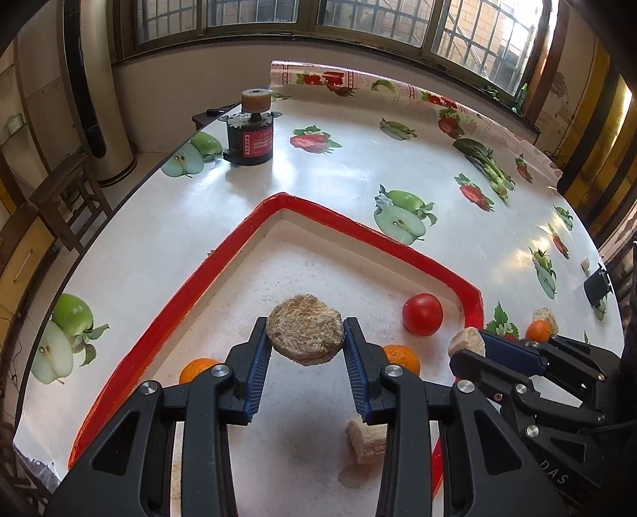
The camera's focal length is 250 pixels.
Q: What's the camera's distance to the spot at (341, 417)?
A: 13.5 centimeters
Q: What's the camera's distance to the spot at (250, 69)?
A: 100.5 centimeters
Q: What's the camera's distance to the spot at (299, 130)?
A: 35.0 centimeters
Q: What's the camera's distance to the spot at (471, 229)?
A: 26.2 centimeters
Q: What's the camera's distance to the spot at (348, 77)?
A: 36.3 centimeters
